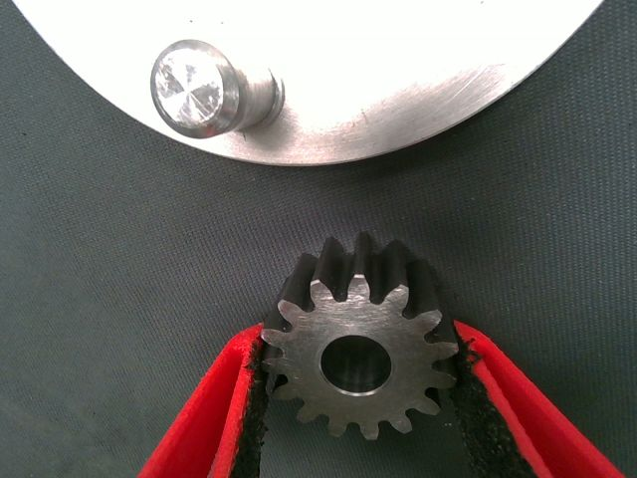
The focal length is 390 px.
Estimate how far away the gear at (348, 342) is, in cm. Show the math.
True size ~ 3.9 cm
Opposite edges: (268, 371), (439, 310)
Size in pixels = sqrt((439 - 268)**2 + (371 - 310)**2) = 182 px
Depth = focal length * true size / size in pixels = 390 * 3.9 / 182 = 8.4 cm
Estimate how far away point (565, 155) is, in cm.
8.1
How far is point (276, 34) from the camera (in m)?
0.076
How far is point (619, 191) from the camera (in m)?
0.082
